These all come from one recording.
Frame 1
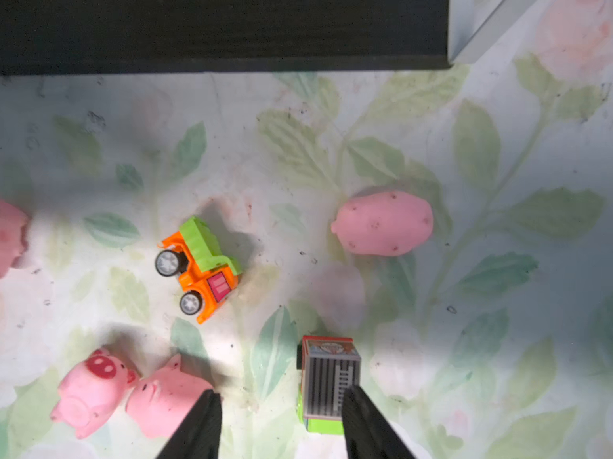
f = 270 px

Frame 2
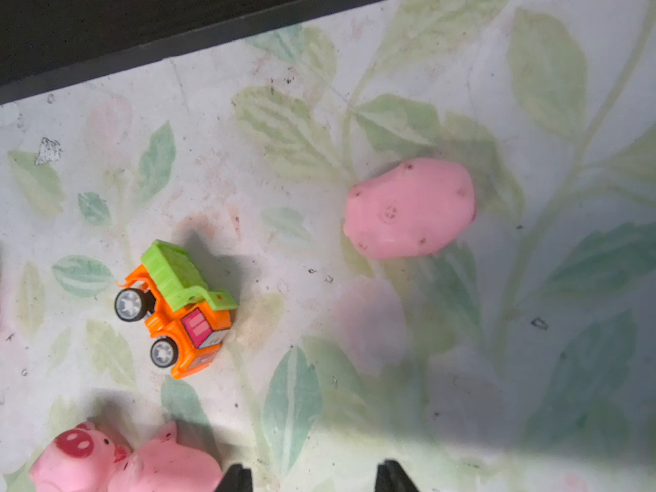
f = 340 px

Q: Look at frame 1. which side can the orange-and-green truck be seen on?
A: left
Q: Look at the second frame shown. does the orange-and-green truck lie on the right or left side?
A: left
